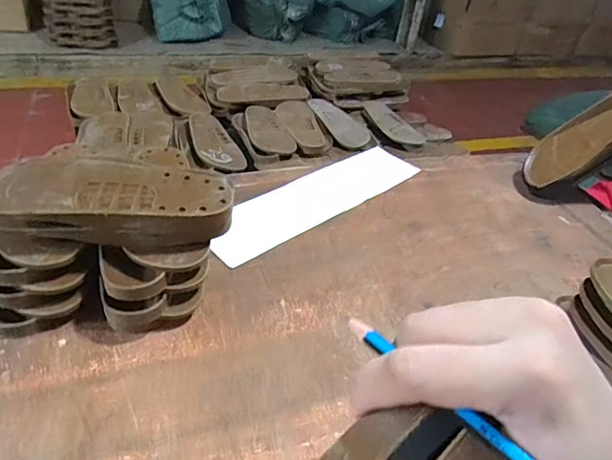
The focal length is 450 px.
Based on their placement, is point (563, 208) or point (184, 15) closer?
point (563, 208)

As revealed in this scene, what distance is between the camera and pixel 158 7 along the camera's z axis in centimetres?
236.6

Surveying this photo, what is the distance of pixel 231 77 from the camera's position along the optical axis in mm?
1290

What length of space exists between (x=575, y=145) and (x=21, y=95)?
2.267m

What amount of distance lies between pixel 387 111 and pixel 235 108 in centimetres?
43.7

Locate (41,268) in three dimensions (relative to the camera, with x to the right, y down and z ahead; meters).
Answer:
(-0.253, 0.037, 0.431)

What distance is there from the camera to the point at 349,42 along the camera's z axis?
2.734 m

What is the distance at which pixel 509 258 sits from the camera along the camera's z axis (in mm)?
633

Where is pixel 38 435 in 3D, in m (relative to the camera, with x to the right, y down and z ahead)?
(-0.227, 0.174, 0.383)

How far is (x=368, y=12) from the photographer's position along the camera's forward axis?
262.2 cm

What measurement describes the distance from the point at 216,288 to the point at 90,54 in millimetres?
2224

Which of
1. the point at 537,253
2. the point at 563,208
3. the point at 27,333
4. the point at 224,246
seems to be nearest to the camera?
the point at 27,333

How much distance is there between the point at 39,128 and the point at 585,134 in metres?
1.970

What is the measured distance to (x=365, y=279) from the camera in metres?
0.565

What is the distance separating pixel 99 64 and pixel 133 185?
2.192 m

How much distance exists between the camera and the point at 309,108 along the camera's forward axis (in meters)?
1.191

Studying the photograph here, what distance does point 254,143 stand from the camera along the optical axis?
1.027 metres

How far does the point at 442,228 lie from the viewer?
0.660 metres

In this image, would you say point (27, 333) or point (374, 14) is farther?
point (374, 14)

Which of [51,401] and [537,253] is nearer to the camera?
[51,401]

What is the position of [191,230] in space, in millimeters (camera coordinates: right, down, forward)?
(-112, 1, 440)

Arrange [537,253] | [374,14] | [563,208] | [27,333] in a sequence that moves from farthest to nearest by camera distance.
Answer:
[374,14] → [563,208] → [537,253] → [27,333]
